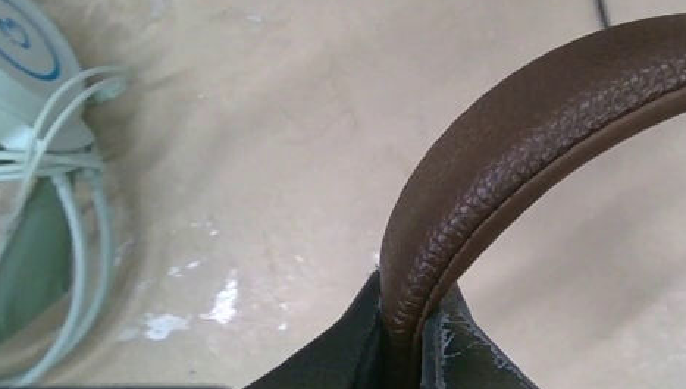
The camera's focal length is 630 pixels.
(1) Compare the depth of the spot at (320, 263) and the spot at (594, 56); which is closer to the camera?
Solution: The spot at (594, 56).
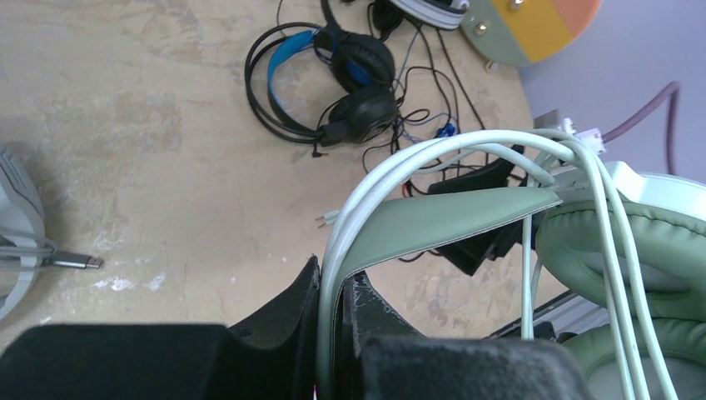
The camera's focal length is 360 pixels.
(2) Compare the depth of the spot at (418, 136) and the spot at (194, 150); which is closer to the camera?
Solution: The spot at (194, 150).
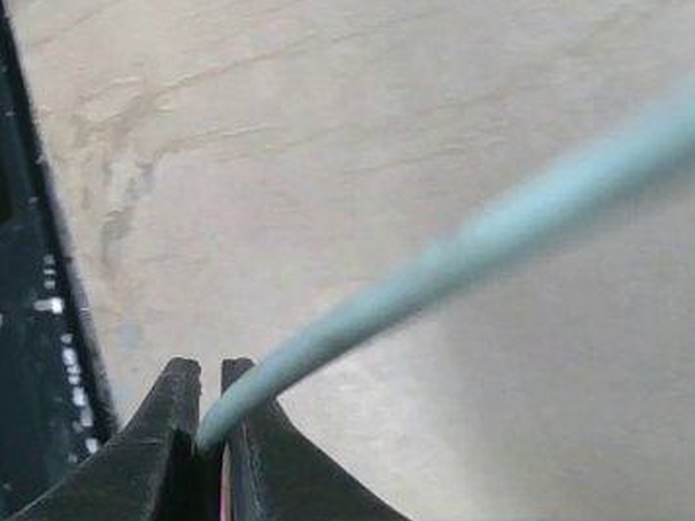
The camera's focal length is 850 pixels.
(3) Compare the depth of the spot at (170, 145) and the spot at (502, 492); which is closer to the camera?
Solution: The spot at (502, 492).
